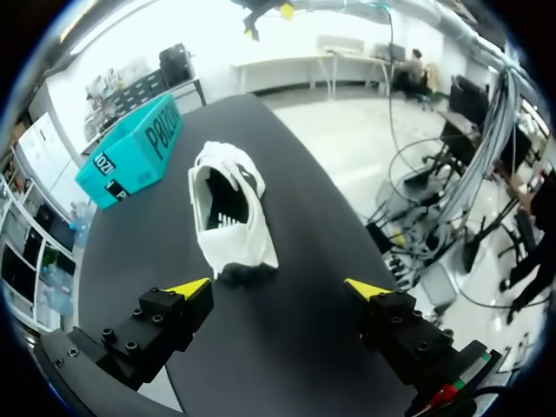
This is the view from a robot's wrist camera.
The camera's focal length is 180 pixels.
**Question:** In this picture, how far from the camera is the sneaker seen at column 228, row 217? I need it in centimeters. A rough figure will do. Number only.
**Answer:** 26

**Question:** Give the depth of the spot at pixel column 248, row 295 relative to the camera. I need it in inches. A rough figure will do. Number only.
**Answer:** 9

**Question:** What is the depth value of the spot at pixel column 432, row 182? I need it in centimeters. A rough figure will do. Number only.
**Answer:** 82

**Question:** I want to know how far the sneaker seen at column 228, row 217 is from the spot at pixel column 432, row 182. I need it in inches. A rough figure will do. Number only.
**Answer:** 46

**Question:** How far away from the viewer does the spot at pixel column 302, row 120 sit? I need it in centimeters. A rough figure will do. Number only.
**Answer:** 203

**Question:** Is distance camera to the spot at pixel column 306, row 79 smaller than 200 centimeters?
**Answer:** no

